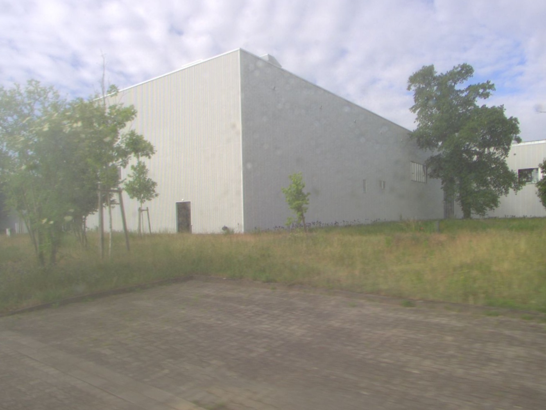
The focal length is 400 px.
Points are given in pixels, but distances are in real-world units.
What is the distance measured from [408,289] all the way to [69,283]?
253 inches

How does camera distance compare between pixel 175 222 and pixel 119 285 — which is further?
pixel 175 222

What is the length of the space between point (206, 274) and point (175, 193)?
29.2 metres

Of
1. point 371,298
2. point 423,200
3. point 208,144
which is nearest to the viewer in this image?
point 371,298

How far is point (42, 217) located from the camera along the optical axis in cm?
805

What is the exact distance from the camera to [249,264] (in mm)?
9592

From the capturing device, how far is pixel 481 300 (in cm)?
634

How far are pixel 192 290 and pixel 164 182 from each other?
104 feet

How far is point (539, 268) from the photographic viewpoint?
29.5 ft

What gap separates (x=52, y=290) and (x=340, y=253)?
7004mm

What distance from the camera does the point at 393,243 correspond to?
13.3m

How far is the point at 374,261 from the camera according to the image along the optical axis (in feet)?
31.9

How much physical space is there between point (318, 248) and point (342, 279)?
16.8 feet

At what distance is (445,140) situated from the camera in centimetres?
5980

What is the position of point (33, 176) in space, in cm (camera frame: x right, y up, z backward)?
(-485, 55, -830)

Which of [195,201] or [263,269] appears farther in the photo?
[195,201]

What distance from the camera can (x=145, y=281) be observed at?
8.61 meters

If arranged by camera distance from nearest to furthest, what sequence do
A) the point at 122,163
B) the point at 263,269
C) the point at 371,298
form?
the point at 371,298 → the point at 263,269 → the point at 122,163

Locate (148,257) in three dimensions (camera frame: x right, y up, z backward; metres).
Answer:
(-2.97, -1.21, -9.63)

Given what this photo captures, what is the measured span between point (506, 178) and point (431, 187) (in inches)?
662

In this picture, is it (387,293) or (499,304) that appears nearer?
(499,304)

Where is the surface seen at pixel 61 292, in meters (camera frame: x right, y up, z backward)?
(-3.87, -1.54, -7.39)

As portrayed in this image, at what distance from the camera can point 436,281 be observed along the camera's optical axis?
7.81 m
